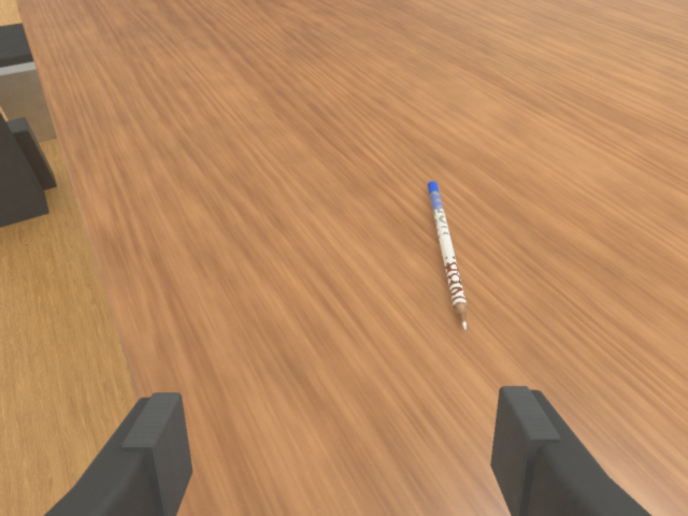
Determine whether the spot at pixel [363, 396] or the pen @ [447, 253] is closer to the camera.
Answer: The spot at pixel [363, 396]
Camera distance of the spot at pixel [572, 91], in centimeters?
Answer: 48.8 centimeters
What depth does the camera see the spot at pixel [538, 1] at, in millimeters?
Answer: 694 millimeters
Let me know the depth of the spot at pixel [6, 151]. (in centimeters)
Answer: 155.7 centimeters
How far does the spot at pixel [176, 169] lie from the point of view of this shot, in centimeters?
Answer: 38.1 centimeters
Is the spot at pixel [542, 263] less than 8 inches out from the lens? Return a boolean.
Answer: False
